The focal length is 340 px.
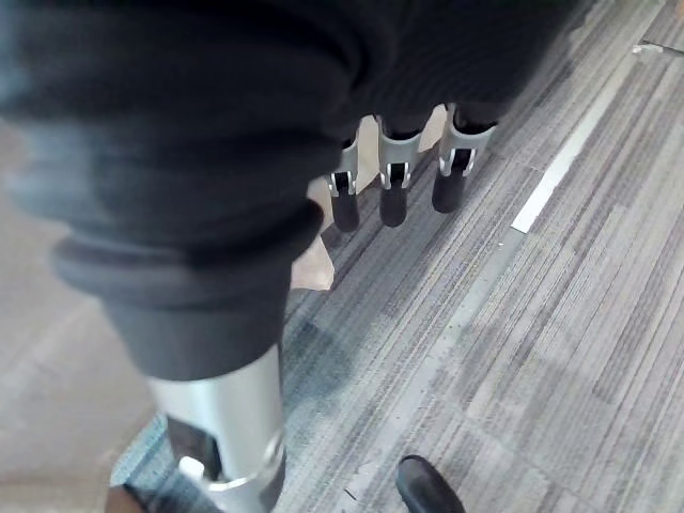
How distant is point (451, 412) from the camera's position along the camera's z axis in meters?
0.560

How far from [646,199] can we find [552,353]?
14.01 inches

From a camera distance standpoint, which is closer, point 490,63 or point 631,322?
point 490,63

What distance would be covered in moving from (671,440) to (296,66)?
743 mm

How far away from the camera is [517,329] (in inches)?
23.06

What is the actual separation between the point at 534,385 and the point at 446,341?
149 millimetres

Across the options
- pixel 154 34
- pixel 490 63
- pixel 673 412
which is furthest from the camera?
pixel 673 412

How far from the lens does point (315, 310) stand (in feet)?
2.153

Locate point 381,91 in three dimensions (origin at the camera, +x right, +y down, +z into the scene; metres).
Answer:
(0.011, -0.036, 0.067)

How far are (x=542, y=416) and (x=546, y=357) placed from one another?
0.094 meters

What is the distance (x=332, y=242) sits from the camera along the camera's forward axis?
0.701m

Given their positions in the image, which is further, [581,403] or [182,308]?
[581,403]

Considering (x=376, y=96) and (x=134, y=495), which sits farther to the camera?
(x=134, y=495)

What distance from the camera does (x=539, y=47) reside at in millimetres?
62

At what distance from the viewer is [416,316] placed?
2.042 feet

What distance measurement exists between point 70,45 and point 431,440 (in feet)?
2.058

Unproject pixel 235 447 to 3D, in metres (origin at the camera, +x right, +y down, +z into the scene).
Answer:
(-0.019, 0.038, 0.073)

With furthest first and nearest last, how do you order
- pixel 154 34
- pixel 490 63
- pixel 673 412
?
pixel 673 412 → pixel 490 63 → pixel 154 34

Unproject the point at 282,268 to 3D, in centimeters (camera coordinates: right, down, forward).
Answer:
(-0.8, -0.1, 6.0)

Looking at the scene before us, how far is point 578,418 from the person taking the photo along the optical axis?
1.721 feet

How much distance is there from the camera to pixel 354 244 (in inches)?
27.27

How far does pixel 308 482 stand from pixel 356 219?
53.9 centimetres

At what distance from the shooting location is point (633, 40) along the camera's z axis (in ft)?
2.479
